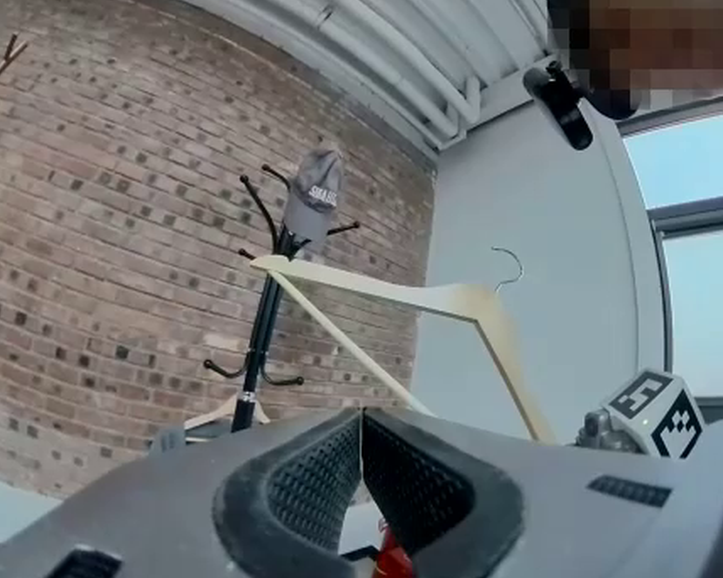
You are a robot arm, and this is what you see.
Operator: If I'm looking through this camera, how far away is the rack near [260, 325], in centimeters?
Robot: 66.3
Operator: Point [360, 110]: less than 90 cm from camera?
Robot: no
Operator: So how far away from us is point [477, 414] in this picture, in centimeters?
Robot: 110.0
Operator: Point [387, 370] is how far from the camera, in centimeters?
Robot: 131.2
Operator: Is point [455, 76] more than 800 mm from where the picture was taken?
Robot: yes
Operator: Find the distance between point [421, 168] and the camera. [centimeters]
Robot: 164.0
